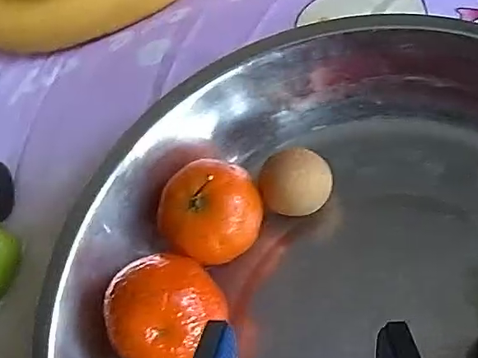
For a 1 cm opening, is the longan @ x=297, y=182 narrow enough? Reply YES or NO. NO.
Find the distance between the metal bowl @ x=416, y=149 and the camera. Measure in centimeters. Approx. 19.3 cm.
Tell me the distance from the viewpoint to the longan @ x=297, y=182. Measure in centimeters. Approx. 17.6 cm.
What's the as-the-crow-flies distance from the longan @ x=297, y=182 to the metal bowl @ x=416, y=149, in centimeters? Approx. 5.1 cm.
